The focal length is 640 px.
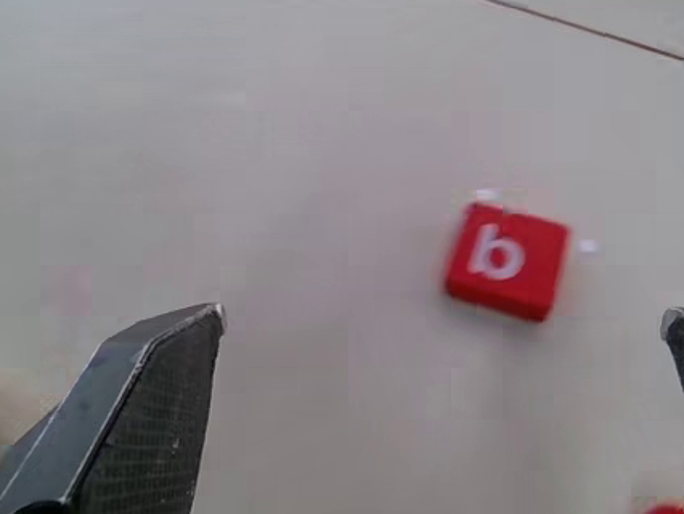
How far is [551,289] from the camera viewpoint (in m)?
0.17

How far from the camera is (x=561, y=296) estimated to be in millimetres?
174

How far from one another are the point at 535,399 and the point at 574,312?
0.03m

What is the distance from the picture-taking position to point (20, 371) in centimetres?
15.9

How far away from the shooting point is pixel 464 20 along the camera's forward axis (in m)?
0.25

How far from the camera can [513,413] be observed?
15.5cm

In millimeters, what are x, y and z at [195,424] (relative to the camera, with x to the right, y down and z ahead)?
(-20, 23, 87)

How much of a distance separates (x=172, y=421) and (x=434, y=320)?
0.10 meters

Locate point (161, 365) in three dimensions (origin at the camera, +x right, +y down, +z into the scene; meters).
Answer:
(-0.022, 0.013, 0.077)

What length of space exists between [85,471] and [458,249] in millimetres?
134

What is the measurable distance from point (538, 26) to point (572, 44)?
0.01 meters

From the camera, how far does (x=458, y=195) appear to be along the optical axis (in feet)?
0.64

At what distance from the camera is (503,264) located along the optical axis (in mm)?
175

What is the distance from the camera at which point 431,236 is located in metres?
0.19

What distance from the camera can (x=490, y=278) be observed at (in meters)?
0.17

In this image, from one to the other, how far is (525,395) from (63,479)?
124 millimetres

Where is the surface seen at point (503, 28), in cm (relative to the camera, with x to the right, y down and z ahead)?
(6.2, -8.8, 24.7)
